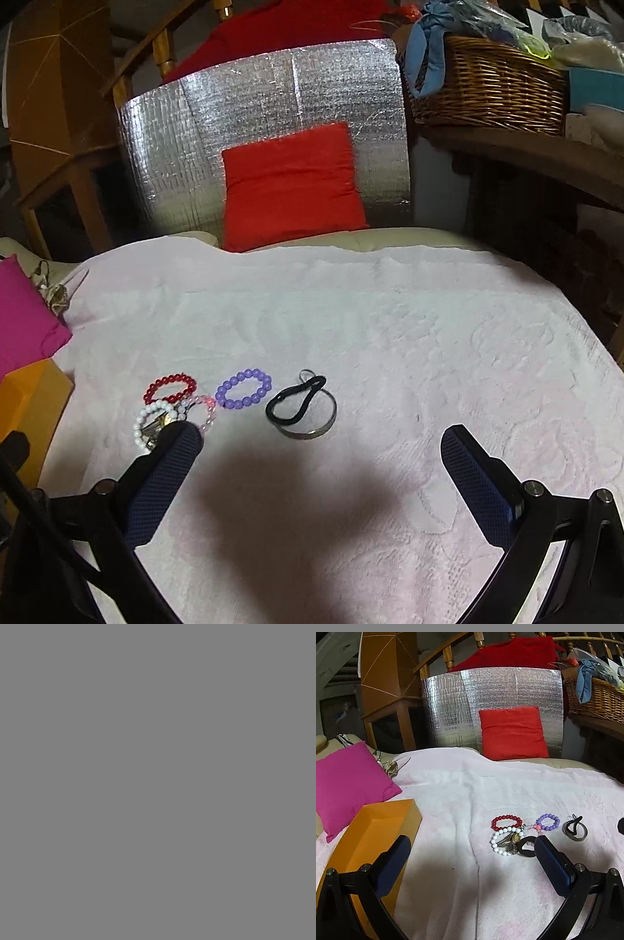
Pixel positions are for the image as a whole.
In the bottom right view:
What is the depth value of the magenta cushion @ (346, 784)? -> 40.6 centimetres
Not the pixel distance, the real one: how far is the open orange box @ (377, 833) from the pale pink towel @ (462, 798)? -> 27.9 centimetres
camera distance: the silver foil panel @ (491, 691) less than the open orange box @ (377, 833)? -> no
